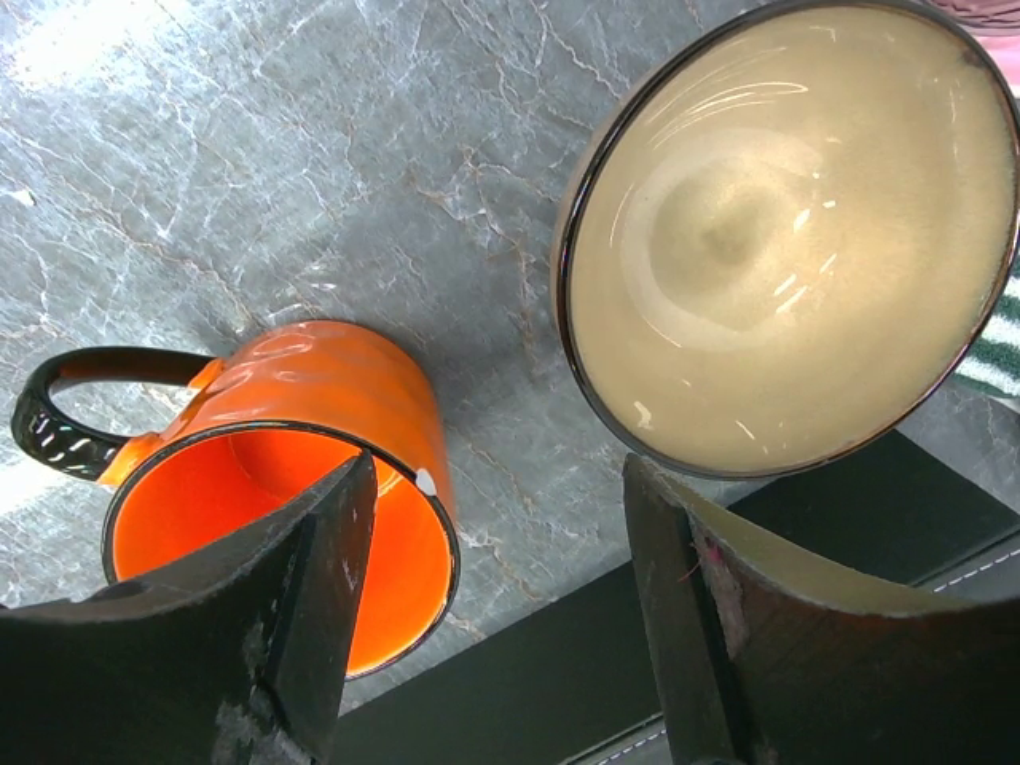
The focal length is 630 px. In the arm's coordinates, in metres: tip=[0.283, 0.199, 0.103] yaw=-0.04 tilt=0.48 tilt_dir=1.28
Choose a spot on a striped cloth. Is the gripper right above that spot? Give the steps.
Striped cloth: at (990, 367)
Where the gripper would land: (468, 345)
Error right in the picture ≈ 0.189 m
Error up in the picture ≈ -0.005 m
Picture right, in the arm's axes = (cos(yaw), sin(yaw)) = (cos(-0.04), sin(-0.04)) = (0.999, -0.040)
Picture up, in the arm's axes = (-sin(yaw), cos(yaw)) = (0.040, 0.999)
Move = error right · picture right + error up · picture up = 0.189 · (0.999, -0.040) + (-0.005) · (0.040, 0.999) = (0.189, -0.013) m
Target = tip + move = (0.283, 0.199) + (0.189, -0.013) = (0.472, 0.186) m
Length of the move = √(0.189² + (-0.013)²) = 0.189 m
Lined up (within 0.02 m)? 0.189 ≥ 0.02, so no
